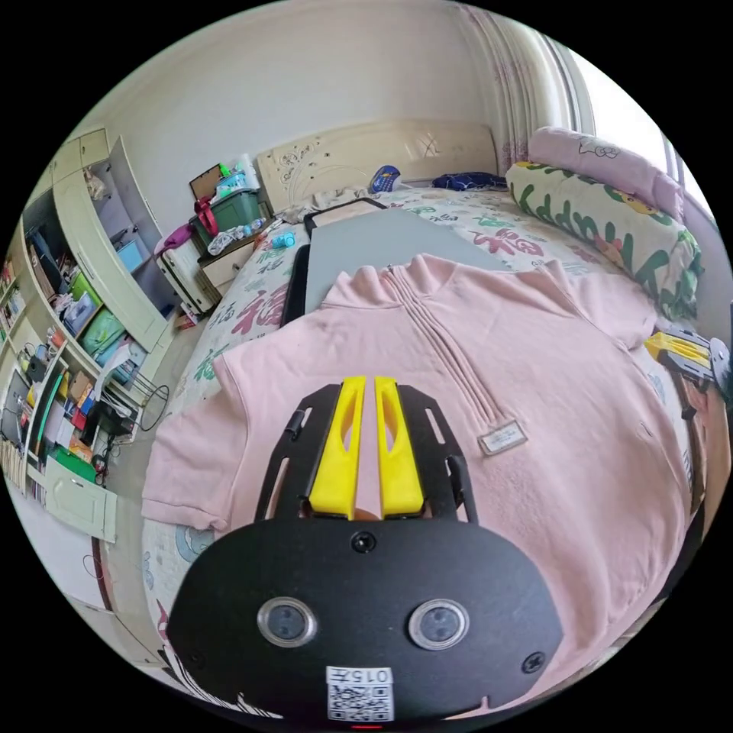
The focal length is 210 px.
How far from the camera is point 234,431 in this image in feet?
1.013

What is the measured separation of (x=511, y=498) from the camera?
151mm

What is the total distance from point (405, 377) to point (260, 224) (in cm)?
181.5

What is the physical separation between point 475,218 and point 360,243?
524mm

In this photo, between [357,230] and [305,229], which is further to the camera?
[305,229]

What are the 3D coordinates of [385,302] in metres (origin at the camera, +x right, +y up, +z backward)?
(0.033, 0.137, -0.398)

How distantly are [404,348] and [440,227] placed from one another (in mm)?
662

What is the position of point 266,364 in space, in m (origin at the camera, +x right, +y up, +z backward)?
(-0.172, 0.017, -0.339)

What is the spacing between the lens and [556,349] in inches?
9.84

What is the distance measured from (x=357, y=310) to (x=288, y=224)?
56.96 inches

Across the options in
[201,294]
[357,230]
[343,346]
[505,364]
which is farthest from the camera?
[201,294]

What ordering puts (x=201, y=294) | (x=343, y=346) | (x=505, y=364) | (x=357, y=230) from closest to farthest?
(x=505, y=364) < (x=343, y=346) < (x=357, y=230) < (x=201, y=294)

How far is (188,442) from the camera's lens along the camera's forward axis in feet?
1.056

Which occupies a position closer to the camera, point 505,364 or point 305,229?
point 505,364

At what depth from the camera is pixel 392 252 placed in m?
0.583

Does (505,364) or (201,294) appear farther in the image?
(201,294)

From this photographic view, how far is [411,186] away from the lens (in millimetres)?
1347

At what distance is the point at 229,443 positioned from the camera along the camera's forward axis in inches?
11.69

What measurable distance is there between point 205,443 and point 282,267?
0.700m

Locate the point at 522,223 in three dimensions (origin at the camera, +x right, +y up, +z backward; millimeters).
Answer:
(682, 669, -660)

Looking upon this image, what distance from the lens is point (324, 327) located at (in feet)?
1.297

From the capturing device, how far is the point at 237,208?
1.213 m

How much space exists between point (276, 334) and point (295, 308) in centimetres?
16.2
